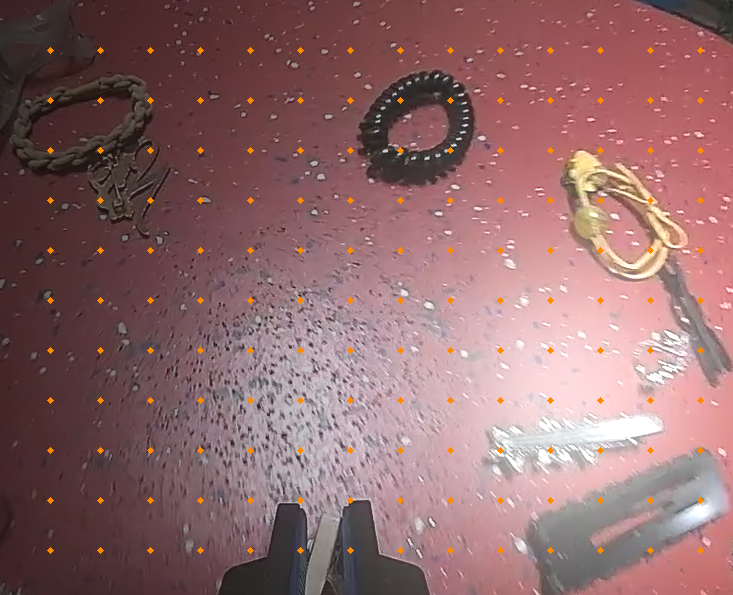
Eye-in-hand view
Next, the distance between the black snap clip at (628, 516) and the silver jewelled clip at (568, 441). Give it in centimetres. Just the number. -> 3.4
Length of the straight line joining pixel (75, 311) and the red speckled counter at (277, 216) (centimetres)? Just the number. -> 7.5
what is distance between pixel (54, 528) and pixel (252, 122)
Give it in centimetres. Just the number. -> 16.1
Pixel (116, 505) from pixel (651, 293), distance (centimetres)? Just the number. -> 21.1
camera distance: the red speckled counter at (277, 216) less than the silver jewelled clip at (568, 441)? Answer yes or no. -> no
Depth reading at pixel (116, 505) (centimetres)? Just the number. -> 13.2
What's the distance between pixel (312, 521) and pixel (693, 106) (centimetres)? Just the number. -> 33.3
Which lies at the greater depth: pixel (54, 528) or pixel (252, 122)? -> pixel (252, 122)
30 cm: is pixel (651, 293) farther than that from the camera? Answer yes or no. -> no
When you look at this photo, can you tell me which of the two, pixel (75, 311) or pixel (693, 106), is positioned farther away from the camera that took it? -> pixel (693, 106)
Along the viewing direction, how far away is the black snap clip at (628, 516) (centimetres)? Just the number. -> 15.2
